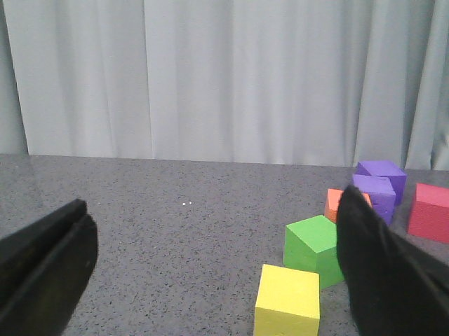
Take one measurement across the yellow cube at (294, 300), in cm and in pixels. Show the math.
True size ≈ 6.0 cm
Opposite edges: (257, 300), (318, 300)
Size in pixels = 318 - 257 = 61 px
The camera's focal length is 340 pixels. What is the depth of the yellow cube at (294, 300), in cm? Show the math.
Distance from the camera = focal length × true size / size in pixels = 340 × 6.0 / 61 = 33.4 cm
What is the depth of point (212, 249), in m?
0.499
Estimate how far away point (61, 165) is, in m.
0.757
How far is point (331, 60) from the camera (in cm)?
67.5
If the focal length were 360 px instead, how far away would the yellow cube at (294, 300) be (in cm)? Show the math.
Distance from the camera = focal length × true size / size in pixels = 360 × 6.0 / 61 = 35.4 cm
